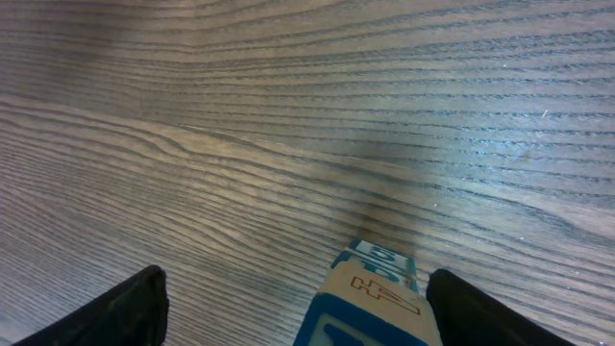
camera range to the worktop at column 287, row 114 = 17.0 cm.
depth at point column 417, row 21 = 15.4 cm.
the worktop at column 287, row 114 distance from point column 233, row 256 = 8.5 cm.
point column 329, row 148 observed depth = 16.3 cm.
point column 305, row 199 z-depth = 16.5 cm.
point column 233, row 256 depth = 17.5 cm.
sensor-to-point column 563, row 38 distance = 13.5 cm.
camera depth of point column 322, row 269 = 16.0 cm.
